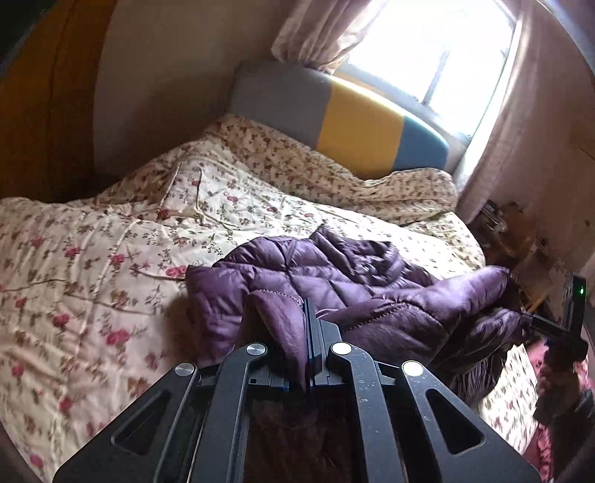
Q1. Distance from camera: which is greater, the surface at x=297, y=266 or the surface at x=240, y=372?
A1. The surface at x=297, y=266.

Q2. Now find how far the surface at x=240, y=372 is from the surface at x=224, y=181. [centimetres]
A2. 54.1 centimeters.

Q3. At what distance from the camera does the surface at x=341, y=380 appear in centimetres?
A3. 6.8 centimeters.

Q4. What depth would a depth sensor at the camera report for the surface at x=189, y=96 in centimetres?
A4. 87.7 centimeters.

